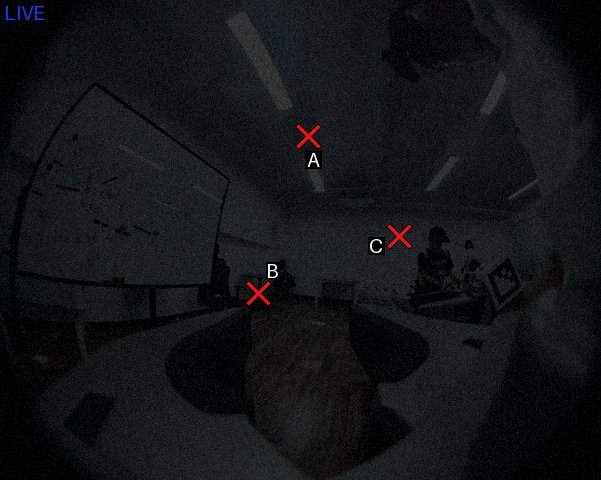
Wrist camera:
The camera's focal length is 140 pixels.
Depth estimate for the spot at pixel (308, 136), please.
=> 251 centimeters
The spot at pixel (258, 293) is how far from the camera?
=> 306 centimeters
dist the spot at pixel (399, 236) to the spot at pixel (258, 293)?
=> 428 centimeters
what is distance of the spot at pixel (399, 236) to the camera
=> 387 centimeters
